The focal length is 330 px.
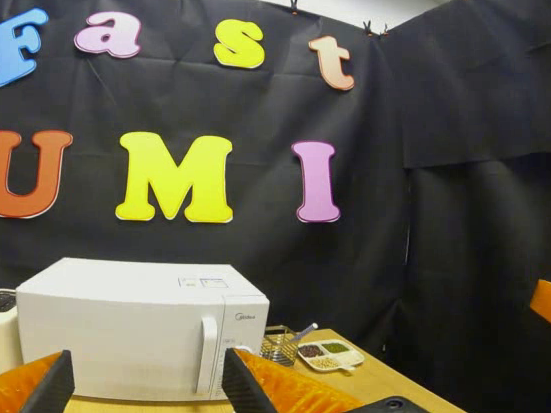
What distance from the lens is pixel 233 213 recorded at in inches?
36.26

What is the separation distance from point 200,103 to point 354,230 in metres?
0.677

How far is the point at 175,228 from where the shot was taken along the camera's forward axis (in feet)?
2.797

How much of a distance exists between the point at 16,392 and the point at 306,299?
96.8 cm

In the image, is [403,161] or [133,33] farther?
[403,161]

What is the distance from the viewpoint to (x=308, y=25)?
1.105 m

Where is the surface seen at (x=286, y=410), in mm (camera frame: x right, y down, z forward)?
(12, 79, 92)

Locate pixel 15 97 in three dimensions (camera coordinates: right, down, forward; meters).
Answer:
(-0.725, -0.389, 0.656)

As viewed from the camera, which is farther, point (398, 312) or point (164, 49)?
point (398, 312)

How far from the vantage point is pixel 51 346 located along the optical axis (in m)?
0.351

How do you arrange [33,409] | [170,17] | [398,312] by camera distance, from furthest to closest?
1. [398,312]
2. [170,17]
3. [33,409]

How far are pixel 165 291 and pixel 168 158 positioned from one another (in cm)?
52.4

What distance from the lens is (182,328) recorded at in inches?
16.69

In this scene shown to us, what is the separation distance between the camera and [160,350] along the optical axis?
41.3cm

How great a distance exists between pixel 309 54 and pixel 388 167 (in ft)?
1.762

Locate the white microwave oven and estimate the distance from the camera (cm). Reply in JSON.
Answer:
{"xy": [140, 327], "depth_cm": 40.1}

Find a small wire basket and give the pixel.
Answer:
(281,343)

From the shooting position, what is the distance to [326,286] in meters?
1.014

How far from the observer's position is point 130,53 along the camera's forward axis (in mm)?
832
